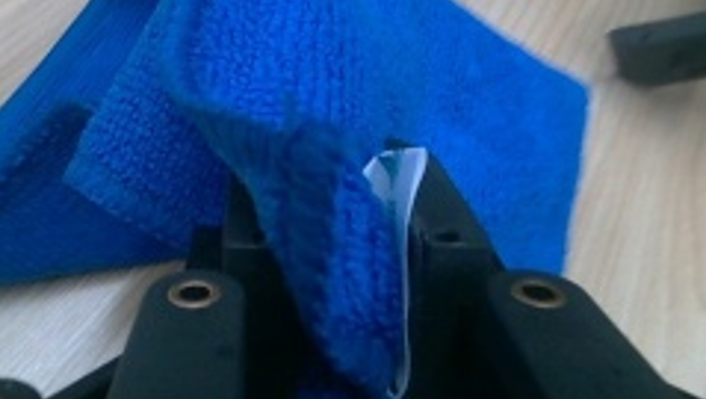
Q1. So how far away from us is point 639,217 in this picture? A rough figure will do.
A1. 8 in

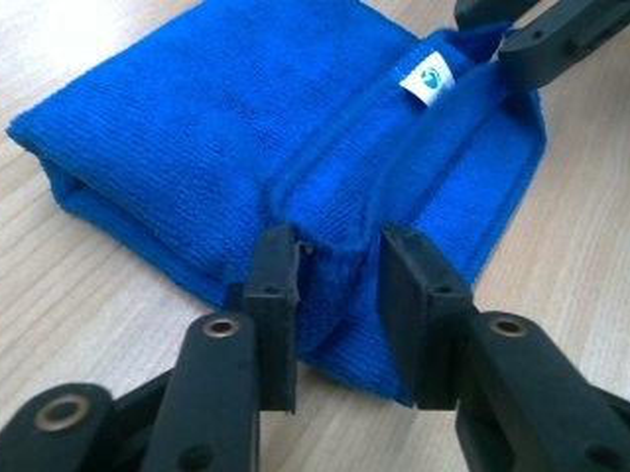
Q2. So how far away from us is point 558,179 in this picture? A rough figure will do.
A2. 7 in

